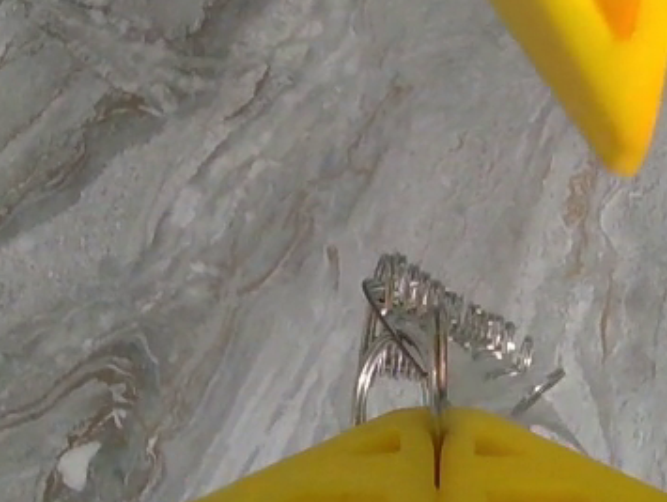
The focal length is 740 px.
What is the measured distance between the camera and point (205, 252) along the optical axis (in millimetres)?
390

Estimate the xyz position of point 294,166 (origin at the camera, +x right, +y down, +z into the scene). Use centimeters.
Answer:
(-2.0, -4.5, 39.4)

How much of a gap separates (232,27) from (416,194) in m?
0.165

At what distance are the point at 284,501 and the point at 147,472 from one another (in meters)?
0.302

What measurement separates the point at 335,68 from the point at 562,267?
0.560 feet

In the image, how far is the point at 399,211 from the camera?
36.7 cm

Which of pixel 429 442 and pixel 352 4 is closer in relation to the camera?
pixel 429 442

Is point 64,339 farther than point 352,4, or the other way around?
point 352,4

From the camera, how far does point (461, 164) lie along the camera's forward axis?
14.46 inches

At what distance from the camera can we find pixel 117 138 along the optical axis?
0.434 metres

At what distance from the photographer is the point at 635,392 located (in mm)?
305

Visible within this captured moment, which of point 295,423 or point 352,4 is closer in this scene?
point 295,423

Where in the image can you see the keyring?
(446, 326)

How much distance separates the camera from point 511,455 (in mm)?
78

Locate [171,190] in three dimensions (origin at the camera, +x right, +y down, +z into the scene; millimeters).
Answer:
(-86, -33, 410)

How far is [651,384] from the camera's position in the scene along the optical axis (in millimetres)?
305

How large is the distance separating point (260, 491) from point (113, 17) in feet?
1.481

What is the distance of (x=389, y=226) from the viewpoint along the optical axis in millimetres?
366
